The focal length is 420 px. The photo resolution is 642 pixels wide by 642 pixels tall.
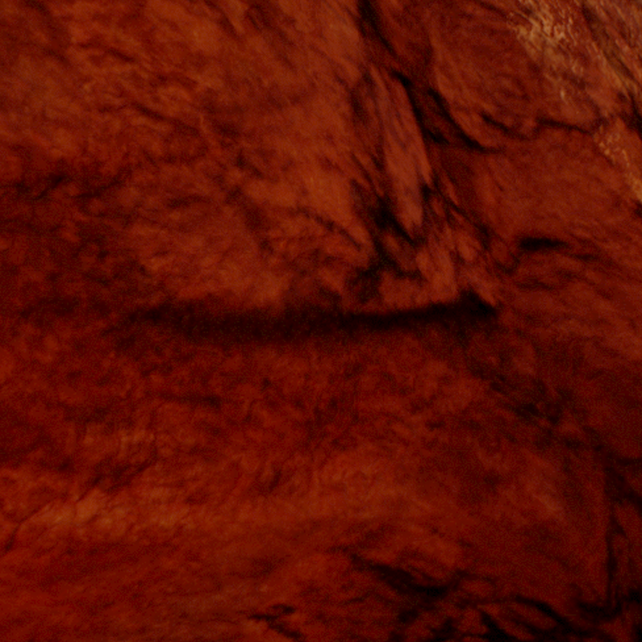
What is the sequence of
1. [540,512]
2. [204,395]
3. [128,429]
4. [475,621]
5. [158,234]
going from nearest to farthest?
[158,234] → [128,429] → [204,395] → [540,512] → [475,621]

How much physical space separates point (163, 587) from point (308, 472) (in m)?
0.77

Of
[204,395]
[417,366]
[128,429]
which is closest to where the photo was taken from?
[128,429]

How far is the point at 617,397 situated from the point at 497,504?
134 centimetres

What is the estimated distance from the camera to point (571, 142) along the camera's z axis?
10.2 feet

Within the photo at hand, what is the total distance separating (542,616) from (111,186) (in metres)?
3.46

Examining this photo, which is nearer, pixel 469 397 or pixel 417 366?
pixel 417 366

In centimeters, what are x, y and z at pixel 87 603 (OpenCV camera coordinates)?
(-91, 109, 175)

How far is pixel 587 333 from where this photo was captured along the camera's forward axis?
2928 millimetres

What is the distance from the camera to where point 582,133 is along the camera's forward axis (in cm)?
311

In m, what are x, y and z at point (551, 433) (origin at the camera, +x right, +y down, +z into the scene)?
(1.49, 0.72, 2.73)

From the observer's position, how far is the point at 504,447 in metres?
2.55

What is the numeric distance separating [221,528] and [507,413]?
1.79 m

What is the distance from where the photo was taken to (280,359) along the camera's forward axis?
1745 mm

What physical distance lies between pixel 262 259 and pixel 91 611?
1.57 meters

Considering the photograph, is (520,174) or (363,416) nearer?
(363,416)

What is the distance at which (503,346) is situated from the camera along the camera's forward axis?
2.72m

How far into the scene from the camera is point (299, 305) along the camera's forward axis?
5.67 ft

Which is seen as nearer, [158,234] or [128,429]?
[158,234]

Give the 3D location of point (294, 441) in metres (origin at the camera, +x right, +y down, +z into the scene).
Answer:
(-0.12, 0.53, 1.91)

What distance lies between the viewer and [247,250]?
154 cm

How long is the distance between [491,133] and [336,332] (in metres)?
2.08

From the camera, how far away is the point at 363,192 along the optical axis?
1.93 m
